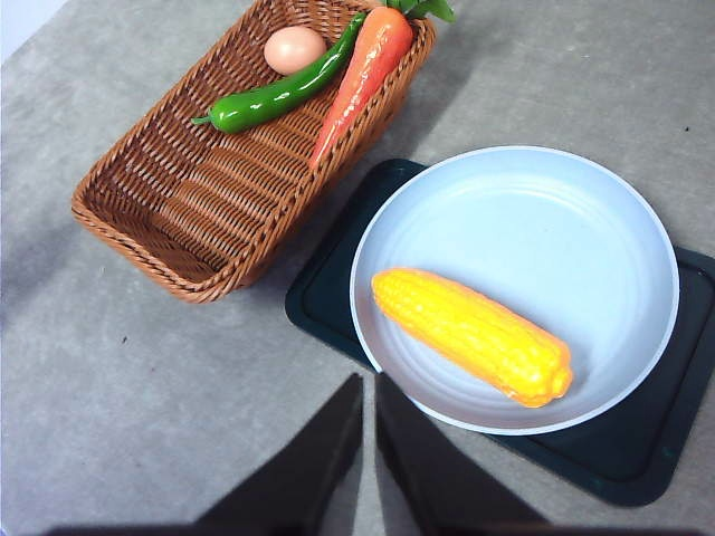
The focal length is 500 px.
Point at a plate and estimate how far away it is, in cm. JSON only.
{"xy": [534, 228], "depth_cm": 35.1}
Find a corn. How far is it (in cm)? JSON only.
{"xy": [470, 328], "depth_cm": 28.7}
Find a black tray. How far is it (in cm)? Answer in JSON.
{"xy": [621, 455], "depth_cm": 27.9}
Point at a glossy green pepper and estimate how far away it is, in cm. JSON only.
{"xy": [235, 112], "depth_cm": 43.9}
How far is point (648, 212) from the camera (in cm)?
30.7
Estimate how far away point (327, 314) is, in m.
0.368
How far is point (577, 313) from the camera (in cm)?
31.8
